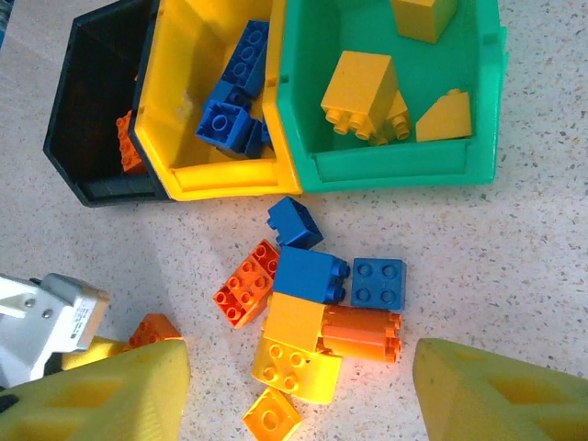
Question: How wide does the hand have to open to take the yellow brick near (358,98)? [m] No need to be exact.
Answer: My estimate is 0.04 meters.

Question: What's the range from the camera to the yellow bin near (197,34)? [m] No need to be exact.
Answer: Depth: 0.32 meters.

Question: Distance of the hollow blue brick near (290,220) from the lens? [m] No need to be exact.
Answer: That's 0.25 meters.

